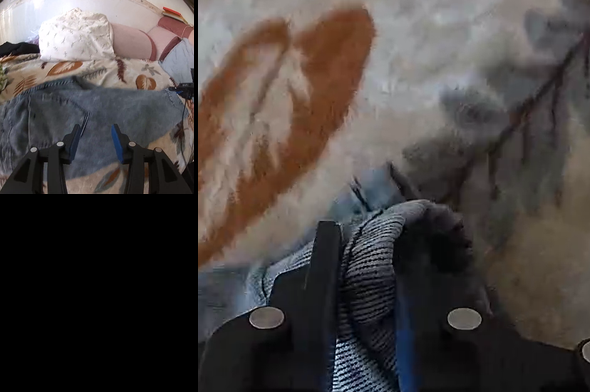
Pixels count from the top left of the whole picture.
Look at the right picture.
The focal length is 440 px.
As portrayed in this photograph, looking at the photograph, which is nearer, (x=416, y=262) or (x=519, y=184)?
(x=416, y=262)

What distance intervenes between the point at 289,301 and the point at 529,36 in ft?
0.425

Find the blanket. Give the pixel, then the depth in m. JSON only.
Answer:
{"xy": [575, 2], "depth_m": 0.150}

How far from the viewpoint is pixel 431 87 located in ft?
0.554

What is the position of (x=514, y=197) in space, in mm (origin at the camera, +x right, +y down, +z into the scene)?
(41, 1, 146)

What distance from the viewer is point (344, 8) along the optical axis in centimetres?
20.0

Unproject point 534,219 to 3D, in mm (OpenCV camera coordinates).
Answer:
(47, 9, 141)

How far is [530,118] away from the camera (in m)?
0.149

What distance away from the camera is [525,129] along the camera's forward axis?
14.9 cm

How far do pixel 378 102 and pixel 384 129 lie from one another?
0.042 feet

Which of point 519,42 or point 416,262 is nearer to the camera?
point 416,262

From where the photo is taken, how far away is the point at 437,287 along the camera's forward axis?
9.4 centimetres

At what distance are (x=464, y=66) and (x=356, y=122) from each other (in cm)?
5.0

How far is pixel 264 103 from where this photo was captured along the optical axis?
205 millimetres

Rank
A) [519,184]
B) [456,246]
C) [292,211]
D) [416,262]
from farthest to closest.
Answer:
1. [292,211]
2. [519,184]
3. [456,246]
4. [416,262]

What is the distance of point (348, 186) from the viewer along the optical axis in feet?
0.570

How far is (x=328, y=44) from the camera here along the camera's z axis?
19.7 centimetres

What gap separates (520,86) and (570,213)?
0.050m
